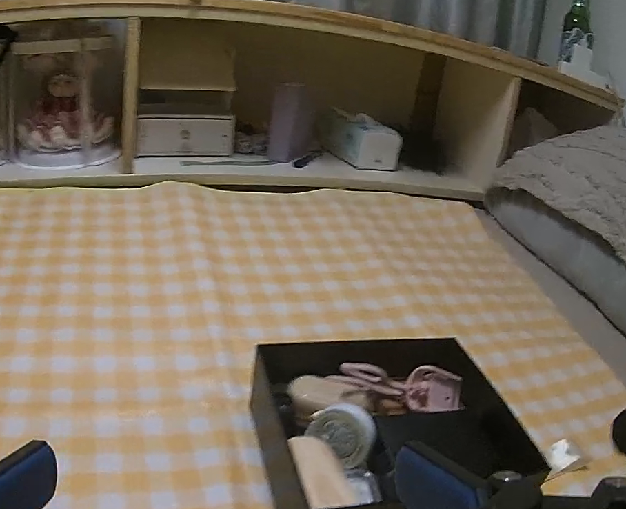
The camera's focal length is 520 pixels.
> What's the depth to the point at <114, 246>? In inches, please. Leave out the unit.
23.5
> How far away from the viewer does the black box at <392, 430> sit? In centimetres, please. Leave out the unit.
38.0
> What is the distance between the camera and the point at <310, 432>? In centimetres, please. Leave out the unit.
38.8
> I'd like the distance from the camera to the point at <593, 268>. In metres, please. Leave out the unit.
0.724
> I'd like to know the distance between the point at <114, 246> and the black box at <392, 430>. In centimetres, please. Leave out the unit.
40.0
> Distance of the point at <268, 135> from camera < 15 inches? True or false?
False
